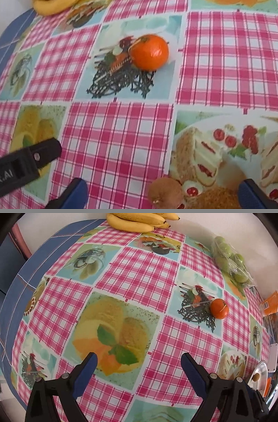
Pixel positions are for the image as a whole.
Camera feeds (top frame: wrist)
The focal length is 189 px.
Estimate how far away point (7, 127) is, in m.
0.23
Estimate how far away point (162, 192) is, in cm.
12.2
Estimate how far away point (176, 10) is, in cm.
20.3
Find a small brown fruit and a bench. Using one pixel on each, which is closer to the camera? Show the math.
Small brown fruit: at (166, 193), depth ≈ 12.1 cm
Bench: at (115, 130), depth ≈ 17.3 cm
Compare the depths: 12.1 < 17.3
Closer to the camera: small brown fruit
